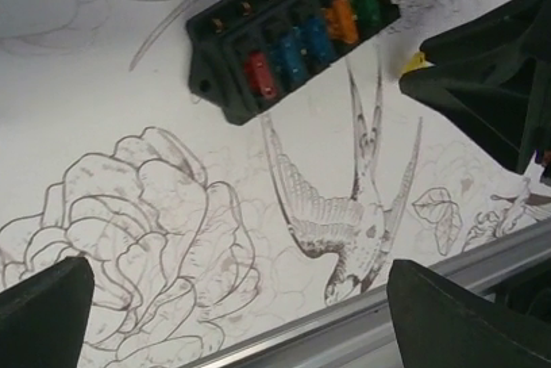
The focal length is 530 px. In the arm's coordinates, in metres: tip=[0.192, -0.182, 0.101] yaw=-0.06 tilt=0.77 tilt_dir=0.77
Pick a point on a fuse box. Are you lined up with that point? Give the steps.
Fuse box: at (273, 34)
Going straight down, the gripper lands at: (105, 183)
Gap right in the picture ~ 0.065 m
Gap up in the picture ~ 0.060 m
Picture right, in the arm's axes = (cos(yaw), sin(yaw)) = (cos(-0.06), sin(-0.06)) = (0.998, -0.060)
Picture up, in the arm's axes = (-sin(yaw), cos(yaw)) = (0.060, 0.998)
Move = gap right * picture right + gap up * picture up = 0.065 * (0.998, -0.060) + 0.060 * (0.060, 0.998) = (0.068, 0.056) m
Goal = tip + move = (0.192, -0.182) + (0.068, 0.056) = (0.260, -0.126) m
Distance to move = sqrt(0.068**2 + 0.056**2) = 0.088 m
Lined up (within 0.02 m)? 0.088 >= 0.02, so no
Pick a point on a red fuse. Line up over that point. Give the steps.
Red fuse: at (261, 80)
Going straight down, the gripper lands at: (105, 183)
Gap right in the picture ~ 0.057 m
Gap up in the picture ~ 0.042 m
Picture right, in the arm's axes = (cos(yaw), sin(yaw)) = (cos(-0.06), sin(-0.06)) = (0.998, -0.060)
Picture up, in the arm's axes = (-sin(yaw), cos(yaw)) = (0.060, 0.998)
Move = gap right * picture right + gap up * picture up = 0.057 * (0.998, -0.060) + 0.042 * (0.060, 0.998) = (0.059, 0.038) m
Goal = tip + move = (0.192, -0.182) + (0.059, 0.038) = (0.251, -0.144) m
Distance to move = sqrt(0.059**2 + 0.038**2) = 0.070 m
Lined up before moving (within 0.02 m)? 0.070 >= 0.02, so no
